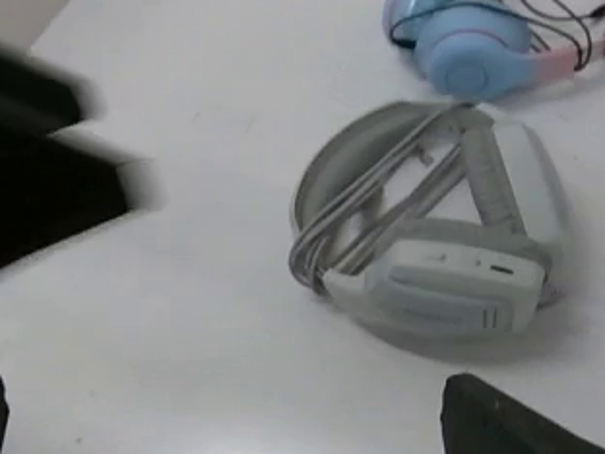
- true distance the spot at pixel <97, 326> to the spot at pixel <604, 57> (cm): 47
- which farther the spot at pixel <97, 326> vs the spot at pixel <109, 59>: spot at pixel <109, 59>
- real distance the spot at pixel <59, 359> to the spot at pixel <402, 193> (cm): 32
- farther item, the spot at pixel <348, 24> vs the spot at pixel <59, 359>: spot at pixel <348, 24>
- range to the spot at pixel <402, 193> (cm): 63
